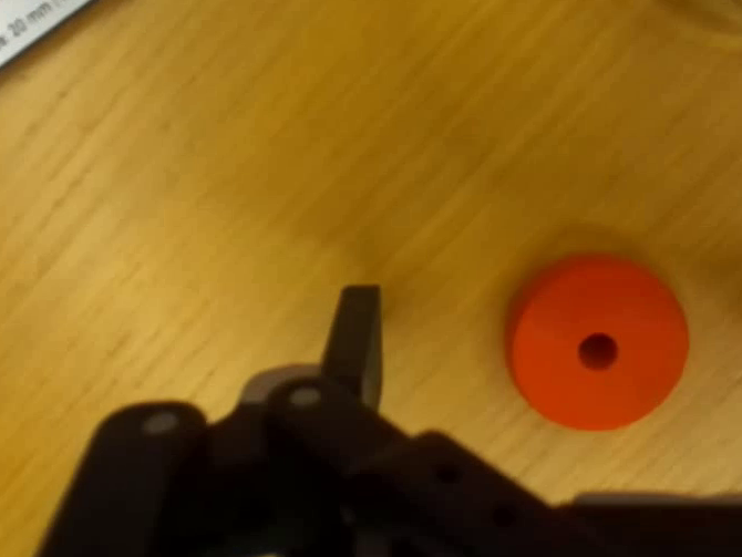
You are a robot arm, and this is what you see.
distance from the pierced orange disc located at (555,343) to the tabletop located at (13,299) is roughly 4 inches
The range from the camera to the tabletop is 7 inches.
